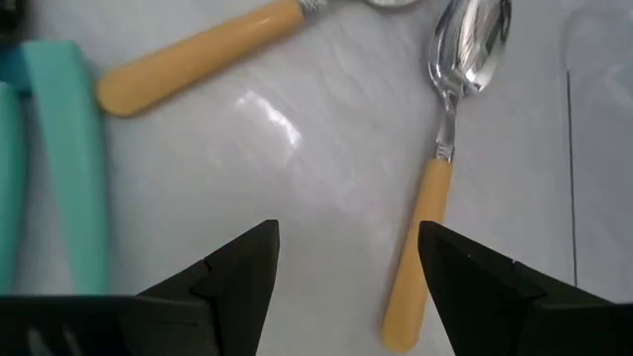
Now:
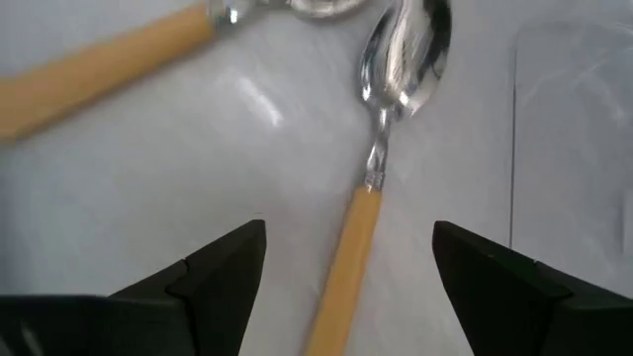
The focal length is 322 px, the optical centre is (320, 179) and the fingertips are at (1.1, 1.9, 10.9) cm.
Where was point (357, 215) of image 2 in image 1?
[430, 183]
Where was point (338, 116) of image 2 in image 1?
[408, 97]
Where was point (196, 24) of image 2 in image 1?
[286, 12]
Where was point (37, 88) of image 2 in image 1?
[151, 72]
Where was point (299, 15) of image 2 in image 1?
[370, 5]
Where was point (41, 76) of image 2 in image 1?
[155, 61]
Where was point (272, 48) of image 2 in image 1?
[348, 35]
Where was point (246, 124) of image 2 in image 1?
[327, 105]
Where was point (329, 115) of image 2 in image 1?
[400, 96]
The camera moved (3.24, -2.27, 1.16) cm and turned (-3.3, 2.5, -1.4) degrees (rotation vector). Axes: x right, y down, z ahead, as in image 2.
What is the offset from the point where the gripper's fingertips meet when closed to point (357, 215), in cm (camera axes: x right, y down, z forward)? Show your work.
In image 1: (430, 183)
Lens distortion: small
Corrected for the turn = (430, 183) rotated by (3.3, -2.5, 1.4) degrees = (415, 167)
Shift in x = 415 − 357 = 58 px
Pixels from centre = 415 − 320 = 95 px
Depth = (focal length × move right − pixels from centre × move ahead) / shift = (322 × 3.24 − 95 × 1.16) / 58 = (1043.28 − 110.2) / 58 = 933.08 / 58 = 16.1 cm
Right of the camera = (x − centre x) × depth / focal length = (357 − 320) × 16.1 / 322 = 1.9 cm
Down from the camera = (y − centre y) × depth / focal length = (215 − 179) × 16.1 / 322 = 1.8 cm
From the fingertips = (right, down, depth) − fingertips = (1.9, 1.8, 16.1) − (1.1, 1.9, 10.9) = (0.8, -0.1, 5.2) cm
If I closed now, would that point be between the fingertips? no
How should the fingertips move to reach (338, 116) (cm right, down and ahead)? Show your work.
In image 1: (408, 97)
Lens distortion: small
Corrected for the turn = (408, 97) rotated by (3.3, -2.5, 1.4) degrees = (397, 80)
Shift in x = 397 − 338 = 59 px
Pixels from centre = 397 − 320 = 77 px
Depth = (focal length × move right − pixels from centre × move ahead) / shift = (322 × 3.24 − 77 × 1.16) / 59 = (1043.28 − 89.32) / 59 = 953.96 / 59 = 16.2 cm
Right of the camera = (x − centre x) × depth / focal length = (338 − 320) × 16.2 / 322 = 0.9 cm
Down from the camera = (y − centre y) × depth / focal length = (116 − 179) × 16.2 / 322 = -3.2 cm
From the fingertips = (right, down, depth) − fingertips = (0.9, -3.2, 16.2) − (1.1, 1.9, 10.9) = (-0.2, -5.1, 5.3) cm
If I closed now, would that point be between the fingertips? no
